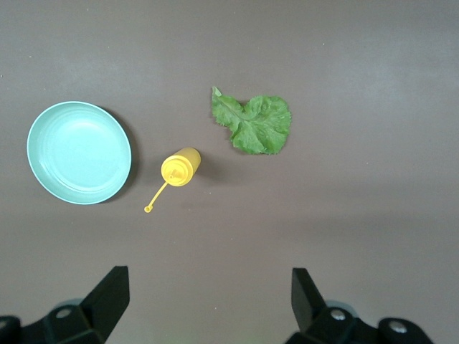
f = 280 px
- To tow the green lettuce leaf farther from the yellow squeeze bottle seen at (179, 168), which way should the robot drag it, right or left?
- right
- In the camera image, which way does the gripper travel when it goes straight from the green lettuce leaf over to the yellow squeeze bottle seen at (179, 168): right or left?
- left
